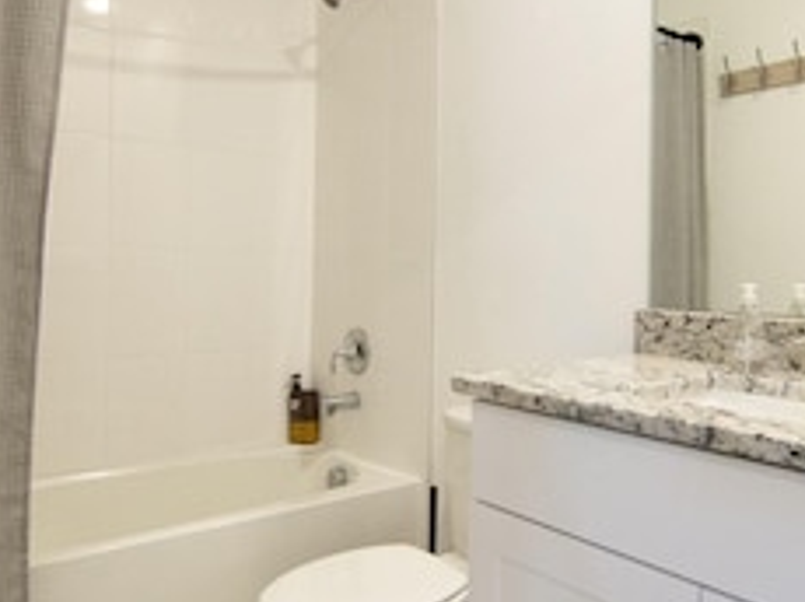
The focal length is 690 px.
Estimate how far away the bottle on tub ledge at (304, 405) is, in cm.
240.6
